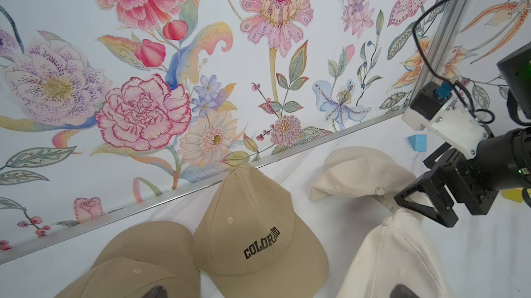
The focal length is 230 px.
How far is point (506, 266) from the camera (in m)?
0.37
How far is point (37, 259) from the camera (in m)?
0.39
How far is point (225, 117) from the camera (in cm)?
47.9
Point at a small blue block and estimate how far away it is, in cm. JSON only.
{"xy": [417, 139], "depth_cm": 56.9}
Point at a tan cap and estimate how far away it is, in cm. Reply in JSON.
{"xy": [259, 252], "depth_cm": 33.9}
